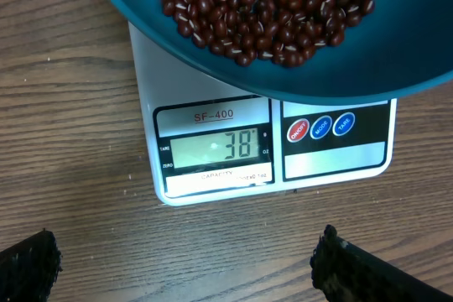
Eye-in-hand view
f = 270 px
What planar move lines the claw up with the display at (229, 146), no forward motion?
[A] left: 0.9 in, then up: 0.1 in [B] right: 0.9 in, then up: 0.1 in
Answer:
B
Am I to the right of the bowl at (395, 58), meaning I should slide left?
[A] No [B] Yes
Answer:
A
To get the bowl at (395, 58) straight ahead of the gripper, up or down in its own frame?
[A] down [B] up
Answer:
B
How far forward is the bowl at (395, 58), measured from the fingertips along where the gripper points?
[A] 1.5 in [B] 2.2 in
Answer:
A
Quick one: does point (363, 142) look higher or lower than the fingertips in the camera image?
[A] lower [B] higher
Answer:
B
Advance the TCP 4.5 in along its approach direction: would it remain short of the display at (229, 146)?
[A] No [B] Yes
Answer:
A
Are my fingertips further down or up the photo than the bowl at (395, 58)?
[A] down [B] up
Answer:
A
